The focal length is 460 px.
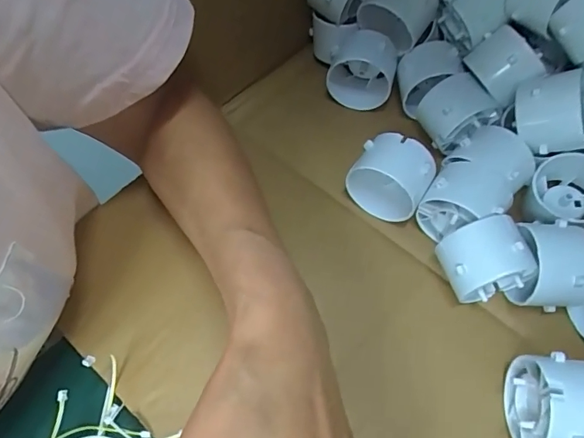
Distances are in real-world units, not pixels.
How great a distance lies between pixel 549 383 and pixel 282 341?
139mm

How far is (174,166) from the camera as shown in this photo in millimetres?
252

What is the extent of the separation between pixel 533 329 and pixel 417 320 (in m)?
0.075

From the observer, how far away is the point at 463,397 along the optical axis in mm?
258

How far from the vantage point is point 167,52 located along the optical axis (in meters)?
0.225

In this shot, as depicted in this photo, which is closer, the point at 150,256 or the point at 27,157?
the point at 27,157

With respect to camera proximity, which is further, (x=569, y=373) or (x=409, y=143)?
(x=409, y=143)

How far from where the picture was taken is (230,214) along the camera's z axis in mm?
222

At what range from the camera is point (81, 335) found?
27.9cm

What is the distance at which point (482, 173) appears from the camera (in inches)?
11.02

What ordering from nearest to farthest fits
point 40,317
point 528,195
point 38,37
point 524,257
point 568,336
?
point 38,37 < point 40,317 < point 524,257 < point 568,336 < point 528,195

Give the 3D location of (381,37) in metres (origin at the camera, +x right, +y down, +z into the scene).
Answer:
(0.066, -0.135, 0.339)

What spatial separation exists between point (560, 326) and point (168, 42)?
27.9cm

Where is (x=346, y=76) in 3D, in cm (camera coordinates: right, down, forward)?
(4.4, -11.5, 36.7)

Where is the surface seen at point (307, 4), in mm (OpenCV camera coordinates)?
(12, -169, 360)

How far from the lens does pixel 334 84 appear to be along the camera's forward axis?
361 millimetres

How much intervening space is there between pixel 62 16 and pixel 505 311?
0.289m

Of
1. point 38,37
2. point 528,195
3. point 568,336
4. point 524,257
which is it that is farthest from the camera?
point 528,195

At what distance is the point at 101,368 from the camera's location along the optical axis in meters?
0.269

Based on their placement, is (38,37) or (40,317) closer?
(38,37)

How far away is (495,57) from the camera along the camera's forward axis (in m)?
0.311

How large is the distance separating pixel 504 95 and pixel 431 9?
0.078m

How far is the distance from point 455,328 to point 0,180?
251 mm
